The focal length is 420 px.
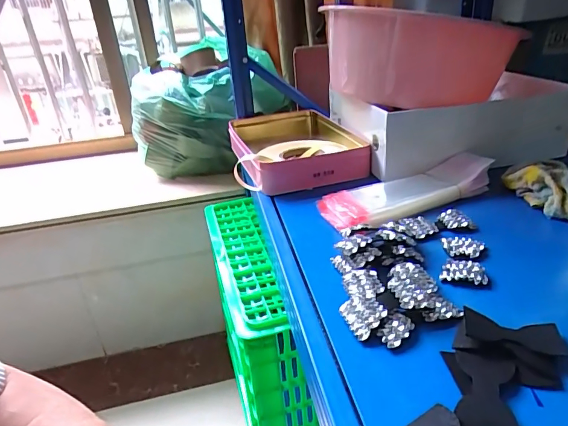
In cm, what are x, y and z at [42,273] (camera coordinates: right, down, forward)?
(-63.0, 15.8, 112.6)

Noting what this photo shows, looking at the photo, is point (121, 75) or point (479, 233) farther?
point (121, 75)

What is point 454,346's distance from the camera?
1.223ft

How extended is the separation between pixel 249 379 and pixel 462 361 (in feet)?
1.251

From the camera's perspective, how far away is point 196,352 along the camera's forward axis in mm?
1235

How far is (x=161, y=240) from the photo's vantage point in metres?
1.113

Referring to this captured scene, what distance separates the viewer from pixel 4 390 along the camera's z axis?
27.4 centimetres

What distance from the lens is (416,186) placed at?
63.1 centimetres

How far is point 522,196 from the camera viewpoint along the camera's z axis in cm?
62.3

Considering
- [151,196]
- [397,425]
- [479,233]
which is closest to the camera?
[397,425]

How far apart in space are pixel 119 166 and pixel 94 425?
3.690 feet

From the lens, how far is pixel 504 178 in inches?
25.23

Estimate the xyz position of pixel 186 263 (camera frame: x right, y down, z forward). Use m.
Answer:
(-0.267, 0.139, 1.173)

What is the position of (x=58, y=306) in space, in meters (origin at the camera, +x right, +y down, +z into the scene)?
(-0.613, 0.254, 1.174)

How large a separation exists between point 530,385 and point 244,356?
1.297 ft

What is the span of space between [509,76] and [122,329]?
3.997ft

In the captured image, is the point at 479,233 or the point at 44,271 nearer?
the point at 479,233

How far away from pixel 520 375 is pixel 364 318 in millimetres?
135

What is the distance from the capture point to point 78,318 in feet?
3.987

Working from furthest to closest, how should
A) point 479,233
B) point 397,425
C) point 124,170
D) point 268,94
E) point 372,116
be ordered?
point 124,170 > point 268,94 > point 372,116 > point 479,233 > point 397,425

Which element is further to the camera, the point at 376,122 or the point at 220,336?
the point at 220,336

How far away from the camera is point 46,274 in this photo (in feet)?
3.703

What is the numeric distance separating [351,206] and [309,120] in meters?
0.398
